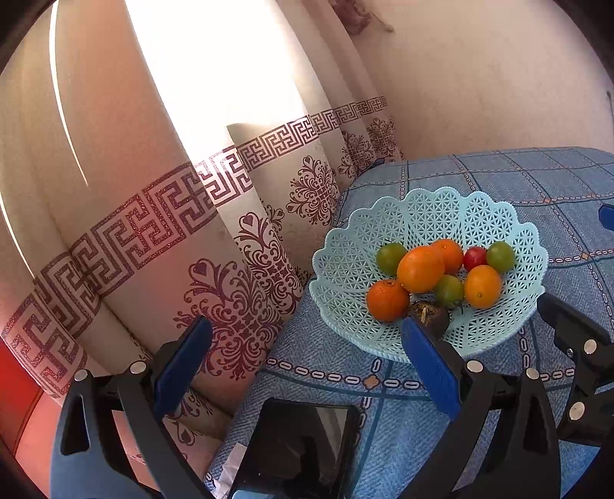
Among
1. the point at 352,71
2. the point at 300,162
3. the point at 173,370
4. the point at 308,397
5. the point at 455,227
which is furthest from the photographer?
the point at 352,71

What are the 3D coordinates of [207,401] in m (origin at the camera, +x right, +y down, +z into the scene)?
(-0.100, 0.154, 0.192)

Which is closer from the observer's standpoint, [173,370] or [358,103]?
[173,370]

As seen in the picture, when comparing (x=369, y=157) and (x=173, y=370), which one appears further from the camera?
(x=369, y=157)

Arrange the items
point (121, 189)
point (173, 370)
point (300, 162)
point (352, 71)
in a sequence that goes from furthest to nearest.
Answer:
point (352, 71)
point (300, 162)
point (121, 189)
point (173, 370)

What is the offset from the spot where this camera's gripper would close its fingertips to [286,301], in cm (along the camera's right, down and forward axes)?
(-2.2, 2.6, 15.5)

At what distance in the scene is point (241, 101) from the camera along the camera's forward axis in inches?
13.20

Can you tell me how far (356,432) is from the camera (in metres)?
0.129

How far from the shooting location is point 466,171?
35.7 centimetres

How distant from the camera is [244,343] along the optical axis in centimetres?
20.5

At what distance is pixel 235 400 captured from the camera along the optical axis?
0.206 metres

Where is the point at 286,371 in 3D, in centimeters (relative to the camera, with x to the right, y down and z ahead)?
(-1.6, 10.7, 19.2)

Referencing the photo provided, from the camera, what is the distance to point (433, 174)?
0.390 m

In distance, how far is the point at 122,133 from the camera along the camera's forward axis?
0.387 feet

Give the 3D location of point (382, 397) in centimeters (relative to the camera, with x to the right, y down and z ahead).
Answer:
(5.8, 10.7, 14.4)

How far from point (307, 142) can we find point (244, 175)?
0.214 metres

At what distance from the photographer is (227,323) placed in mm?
193

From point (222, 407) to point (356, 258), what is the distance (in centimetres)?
22.3

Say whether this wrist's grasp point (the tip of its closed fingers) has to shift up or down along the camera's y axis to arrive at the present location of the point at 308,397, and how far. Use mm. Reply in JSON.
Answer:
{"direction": "down", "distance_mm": 85}

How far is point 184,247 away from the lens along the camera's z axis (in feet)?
0.532

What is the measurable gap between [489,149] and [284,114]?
42.16 inches

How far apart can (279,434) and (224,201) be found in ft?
0.701

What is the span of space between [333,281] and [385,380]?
0.105 meters

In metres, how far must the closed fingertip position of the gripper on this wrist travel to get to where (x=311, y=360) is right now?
0.091

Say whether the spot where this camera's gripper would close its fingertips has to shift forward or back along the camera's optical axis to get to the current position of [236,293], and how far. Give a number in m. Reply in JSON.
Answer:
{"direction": "forward", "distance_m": 0.064}

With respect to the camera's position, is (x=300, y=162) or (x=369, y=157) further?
(x=369, y=157)

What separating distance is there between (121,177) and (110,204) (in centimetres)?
2.1
